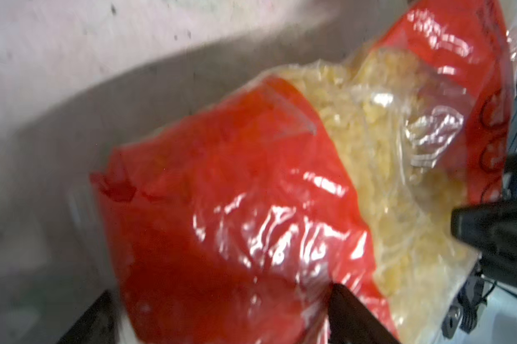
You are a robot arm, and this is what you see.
Lining up with the red spaghetti pack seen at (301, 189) — what's the left/right and up/down move for the gripper?
Answer: 2 centimeters right, 4 centimeters up
